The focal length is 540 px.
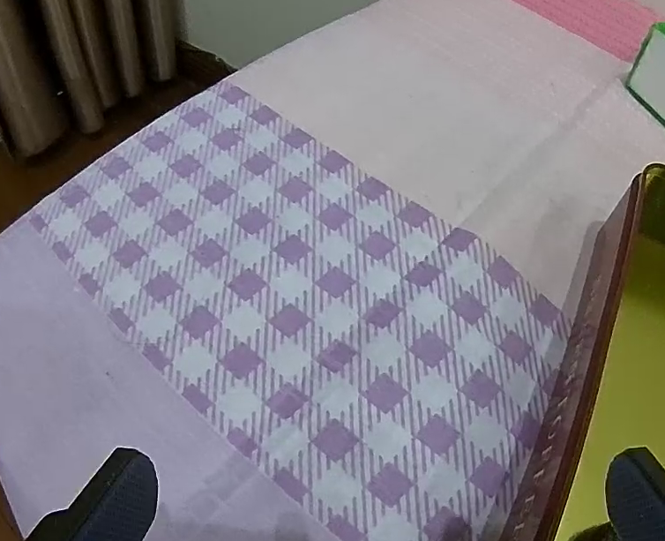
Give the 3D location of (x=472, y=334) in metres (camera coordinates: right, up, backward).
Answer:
(0.057, -0.026, -0.217)

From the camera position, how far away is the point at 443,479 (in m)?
0.18

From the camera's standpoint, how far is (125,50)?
3.118 ft

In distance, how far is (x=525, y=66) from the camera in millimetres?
338

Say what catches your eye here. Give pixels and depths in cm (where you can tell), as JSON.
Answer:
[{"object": "tin", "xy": [549, 447]}, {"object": "purple checked tablecloth", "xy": [296, 297], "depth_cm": 22.6}]

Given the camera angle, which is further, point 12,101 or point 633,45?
point 12,101

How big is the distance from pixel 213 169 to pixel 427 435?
0.539 ft

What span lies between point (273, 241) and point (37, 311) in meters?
0.11

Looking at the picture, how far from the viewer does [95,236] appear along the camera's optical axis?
0.24 m

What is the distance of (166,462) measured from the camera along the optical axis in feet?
0.61

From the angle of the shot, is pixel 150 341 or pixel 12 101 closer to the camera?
pixel 150 341

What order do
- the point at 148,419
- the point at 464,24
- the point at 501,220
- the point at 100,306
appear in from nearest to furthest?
the point at 148,419, the point at 100,306, the point at 501,220, the point at 464,24

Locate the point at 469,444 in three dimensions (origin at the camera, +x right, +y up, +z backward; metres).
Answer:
(0.051, -0.065, -0.191)

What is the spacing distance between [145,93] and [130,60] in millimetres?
125

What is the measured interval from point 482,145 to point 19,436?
0.879 ft

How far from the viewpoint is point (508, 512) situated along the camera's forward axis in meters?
0.18

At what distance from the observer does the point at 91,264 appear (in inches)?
9.20

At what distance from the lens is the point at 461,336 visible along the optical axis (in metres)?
0.22
